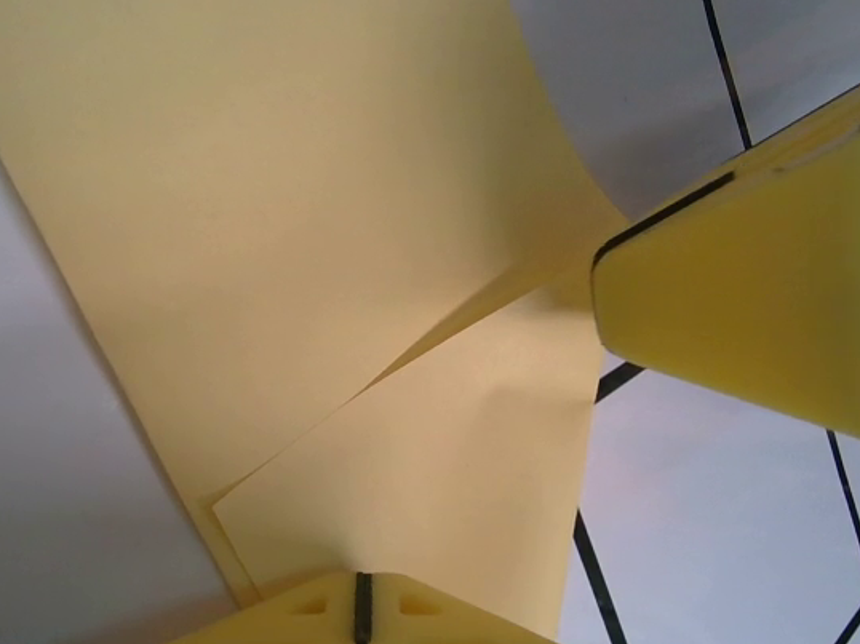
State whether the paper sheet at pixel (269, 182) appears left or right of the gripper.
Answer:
Left.
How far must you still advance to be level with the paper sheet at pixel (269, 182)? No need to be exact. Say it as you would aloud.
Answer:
Three centimetres.
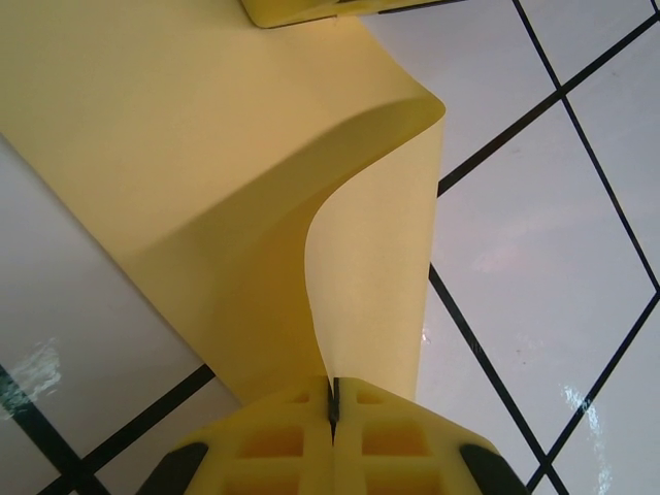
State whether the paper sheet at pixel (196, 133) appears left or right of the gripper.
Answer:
Left.
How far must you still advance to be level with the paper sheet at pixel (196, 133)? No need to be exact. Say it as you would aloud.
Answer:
Three centimetres.
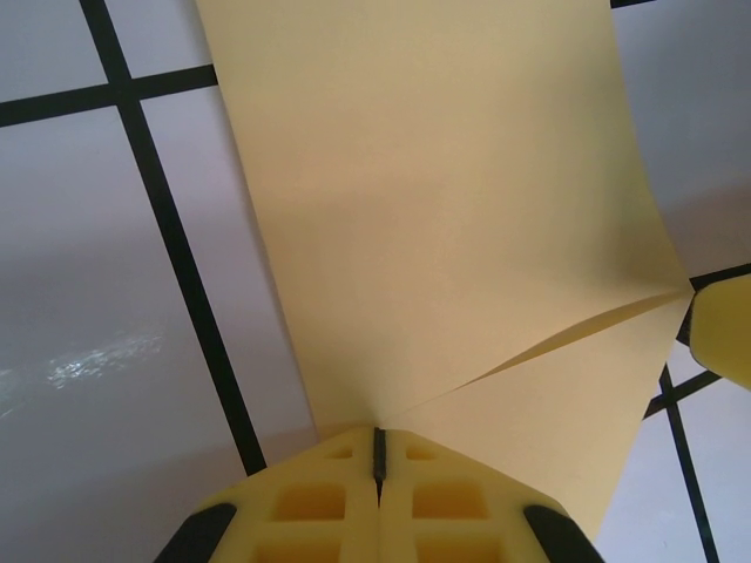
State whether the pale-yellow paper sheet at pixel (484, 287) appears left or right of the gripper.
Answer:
Right.
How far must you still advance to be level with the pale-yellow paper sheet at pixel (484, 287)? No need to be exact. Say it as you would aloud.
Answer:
Two centimetres.
